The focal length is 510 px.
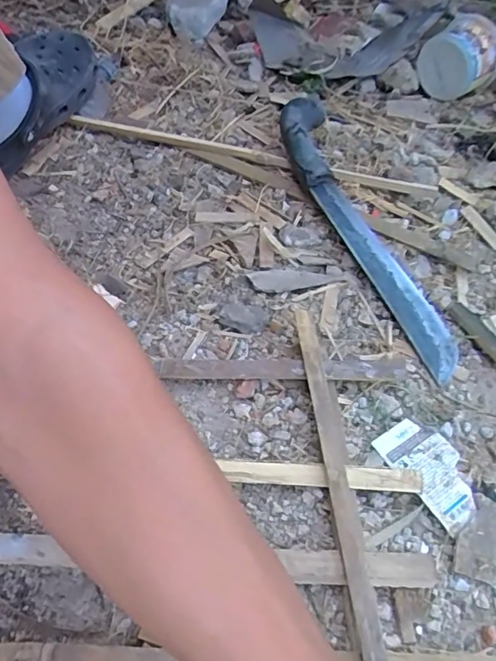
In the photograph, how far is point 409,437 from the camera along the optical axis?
418 mm

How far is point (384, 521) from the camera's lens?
0.38 m

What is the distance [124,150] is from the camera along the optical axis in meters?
0.65

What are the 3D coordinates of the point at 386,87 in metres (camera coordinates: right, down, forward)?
(0.213, -0.375, 0.780)

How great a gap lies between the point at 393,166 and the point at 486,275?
0.18 m

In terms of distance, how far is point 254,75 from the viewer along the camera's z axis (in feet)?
2.57

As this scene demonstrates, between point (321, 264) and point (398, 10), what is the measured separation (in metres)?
0.64

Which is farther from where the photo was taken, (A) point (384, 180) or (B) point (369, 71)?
(B) point (369, 71)

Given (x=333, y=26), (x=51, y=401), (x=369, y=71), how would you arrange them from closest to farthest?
1. (x=51, y=401)
2. (x=369, y=71)
3. (x=333, y=26)

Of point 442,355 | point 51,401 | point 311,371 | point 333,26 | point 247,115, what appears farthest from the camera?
point 333,26

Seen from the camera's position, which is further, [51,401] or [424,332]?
[424,332]

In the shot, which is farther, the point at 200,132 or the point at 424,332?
the point at 200,132

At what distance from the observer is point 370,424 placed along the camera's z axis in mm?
425

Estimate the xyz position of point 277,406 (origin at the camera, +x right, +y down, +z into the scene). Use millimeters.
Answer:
(25, 65, 431)

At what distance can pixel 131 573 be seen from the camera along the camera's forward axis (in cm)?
20.9

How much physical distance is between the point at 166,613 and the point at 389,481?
8.80 inches

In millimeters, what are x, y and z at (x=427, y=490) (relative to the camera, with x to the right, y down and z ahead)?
(136, 122, 384)

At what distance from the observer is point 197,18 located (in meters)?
0.81

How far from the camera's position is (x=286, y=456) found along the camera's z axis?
0.40 m

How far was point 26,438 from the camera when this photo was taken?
204 mm

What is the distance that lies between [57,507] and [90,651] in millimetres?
152

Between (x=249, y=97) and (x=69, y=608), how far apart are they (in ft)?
2.10

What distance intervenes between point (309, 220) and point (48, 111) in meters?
0.33
